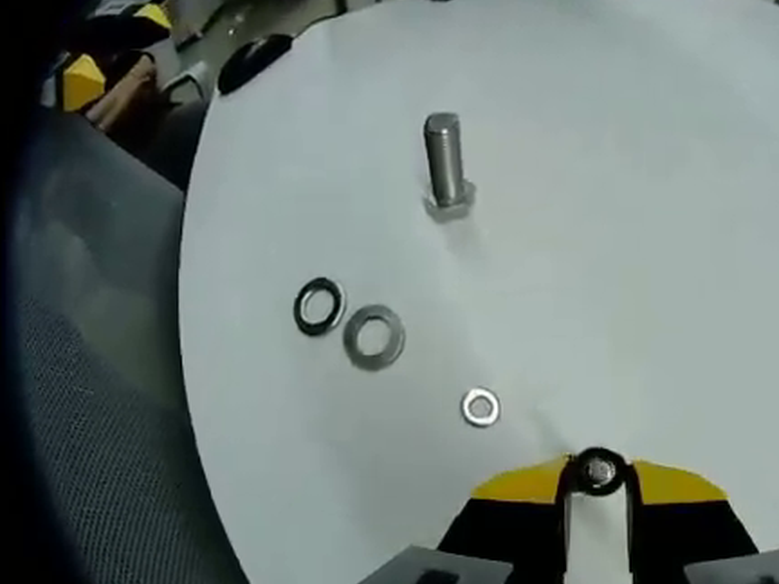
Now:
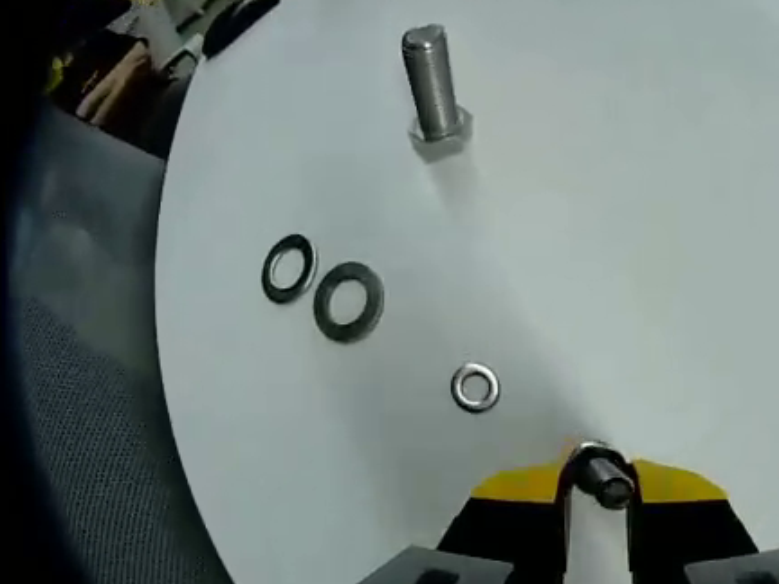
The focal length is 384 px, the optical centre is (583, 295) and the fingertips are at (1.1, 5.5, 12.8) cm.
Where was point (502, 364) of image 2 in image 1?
[504, 389]
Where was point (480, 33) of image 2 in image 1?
[479, 92]
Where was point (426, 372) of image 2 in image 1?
[440, 395]
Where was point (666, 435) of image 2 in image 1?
[662, 447]
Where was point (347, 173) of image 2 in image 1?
[368, 228]
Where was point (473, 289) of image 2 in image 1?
[478, 329]
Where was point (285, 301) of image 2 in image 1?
[316, 334]
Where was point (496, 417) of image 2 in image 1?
[498, 431]
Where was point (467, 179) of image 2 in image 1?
[473, 239]
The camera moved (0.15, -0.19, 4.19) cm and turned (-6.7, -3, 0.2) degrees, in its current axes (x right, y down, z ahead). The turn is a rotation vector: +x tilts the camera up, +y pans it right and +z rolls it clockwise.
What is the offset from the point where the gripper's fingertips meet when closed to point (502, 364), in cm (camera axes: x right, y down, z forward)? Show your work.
In image 1: (504, 389)
Lens distortion: too large to triangulate
Depth by eye ≈ 14.6 cm
Right of the camera = (x − centre x) × depth ÷ focal length = (502 − 583) × 14.6 ÷ 384 = -3.1 cm
Down from the camera = (y − centre y) × depth ÷ focal length = (364 − 295) × 14.6 ÷ 384 = 2.6 cm
Offset = (right, down, depth) − fingertips = (-3.1, 2.6, 14.6) − (1.1, 5.5, 12.8) = (-4.2, -2.9, 1.8) cm
Is that point where the fingertips would close? no
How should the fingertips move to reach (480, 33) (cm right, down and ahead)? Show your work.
In image 1: (479, 92)
Lens distortion: too large to triangulate
Depth by eye ≈ 21.3 cm
Right of the camera ≈ -7.1 cm
Down from the camera ≈ -18.1 cm
Offset = (right, down, depth) − fingertips = (-7.1, -18.1, 21.3) − (1.1, 5.5, 12.8) = (-8.2, -23.6, 8.5) cm
Is that point where the fingertips would close? no
